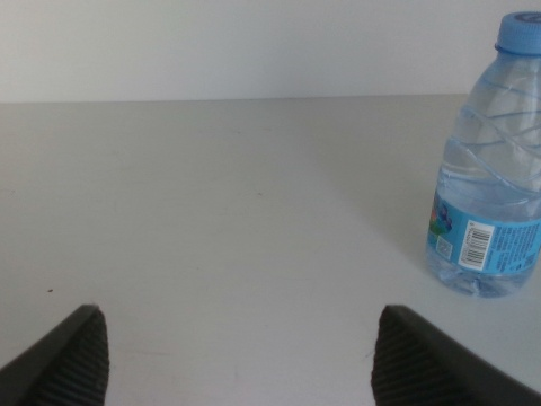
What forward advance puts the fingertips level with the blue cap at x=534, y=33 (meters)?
About 0.159m, forward only.

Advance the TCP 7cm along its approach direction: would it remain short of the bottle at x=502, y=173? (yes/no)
Yes.

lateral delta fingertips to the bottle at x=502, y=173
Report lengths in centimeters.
About 14.9cm to the right.

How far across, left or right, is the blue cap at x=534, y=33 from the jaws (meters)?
0.146m to the right, roughly.

